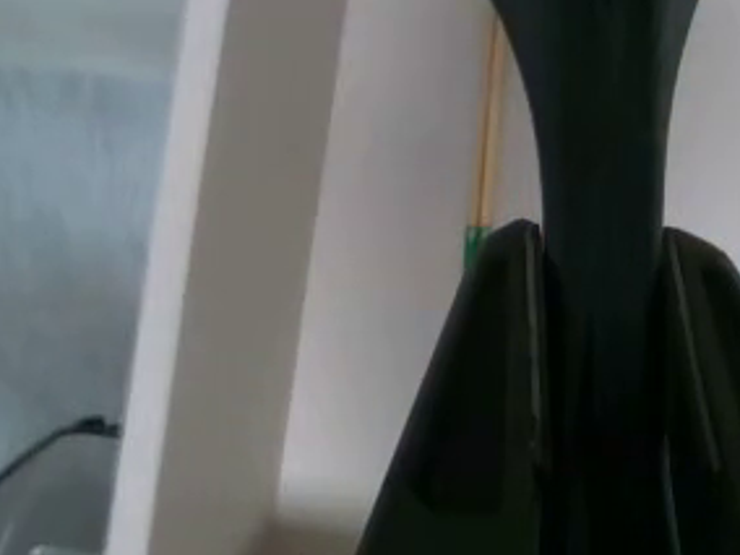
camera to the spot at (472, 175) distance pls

18.8 inches

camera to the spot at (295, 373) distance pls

19.4 inches

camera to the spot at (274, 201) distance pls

17.8 inches

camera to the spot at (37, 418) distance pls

39.2 inches

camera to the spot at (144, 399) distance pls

15.2 inches

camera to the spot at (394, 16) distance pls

19.2 inches

